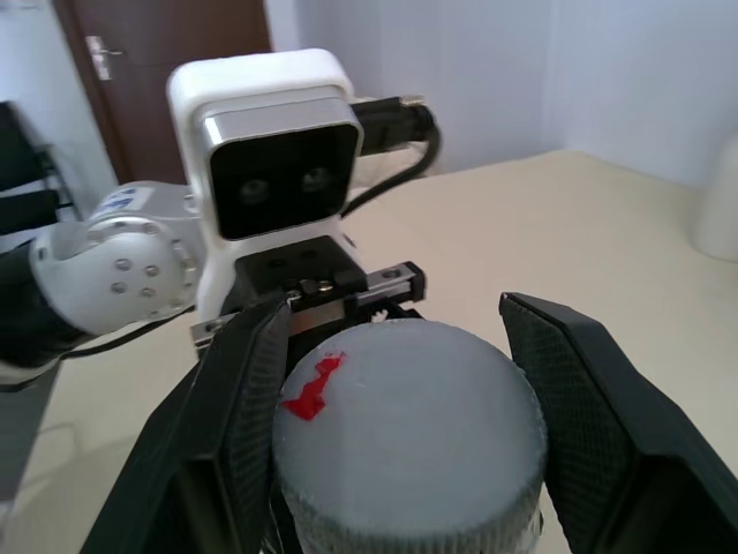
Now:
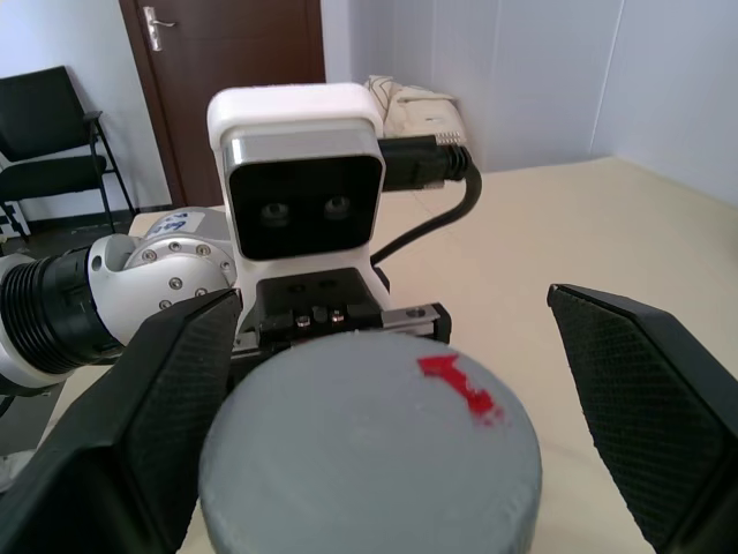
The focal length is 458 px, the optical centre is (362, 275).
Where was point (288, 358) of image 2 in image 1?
moved
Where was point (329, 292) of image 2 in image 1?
[310, 263]
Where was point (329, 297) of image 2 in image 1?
[312, 268]
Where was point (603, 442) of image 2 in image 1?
on the gripper
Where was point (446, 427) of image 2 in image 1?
moved
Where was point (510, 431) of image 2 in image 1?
moved
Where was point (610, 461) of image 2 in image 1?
on the gripper
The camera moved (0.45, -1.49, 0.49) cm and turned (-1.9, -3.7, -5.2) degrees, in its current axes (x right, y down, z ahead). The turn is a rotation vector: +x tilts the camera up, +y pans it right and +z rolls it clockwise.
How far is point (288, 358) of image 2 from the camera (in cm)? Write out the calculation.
Match in image 1: it moved, so can't triangulate
Depth: about 8.1 cm
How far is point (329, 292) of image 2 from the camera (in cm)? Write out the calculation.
Match in image 1: (310, 263)
Lens distortion: small
Corrected for the turn = (310, 263) rotated by (1.9, 3.7, 5.2) degrees = (342, 245)
Disparity in y = 245 - 292 = -47 px
Pixels from centre = 245 - 275 = -30 px
Depth = (focal length * move down - pixels from centre * move ahead) / disparity = (458 * (-1.49) - (-30) * 0.49) / (-47) = (-682.42 - (-14.7)) / (-47) = -667.72 / (-47) = 14.2 cm
